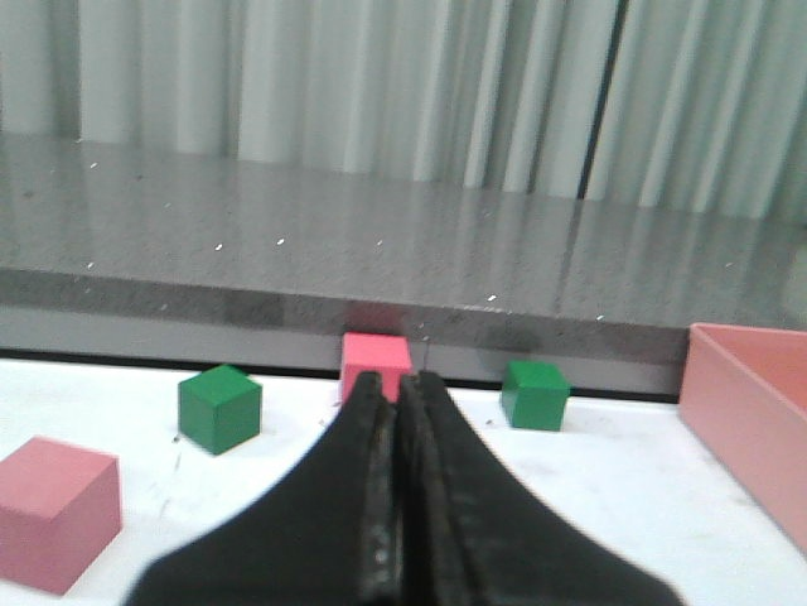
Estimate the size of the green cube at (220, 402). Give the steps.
Actual size ≈ 7.1 cm
Edges: (220, 366), (220, 453)
Size in pixels = 453 - 366 = 87 px
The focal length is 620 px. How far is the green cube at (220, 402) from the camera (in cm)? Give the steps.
Distance from the camera = focal length · actual size / size in pixels = 620 · 7.1 / 87 = 50.6 cm
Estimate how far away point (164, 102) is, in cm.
113.8
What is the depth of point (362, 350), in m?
0.569
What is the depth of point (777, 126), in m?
1.252
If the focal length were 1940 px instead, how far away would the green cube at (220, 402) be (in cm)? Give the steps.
Distance from the camera = focal length · actual size / size in pixels = 1940 · 7.1 / 87 = 158.3 cm
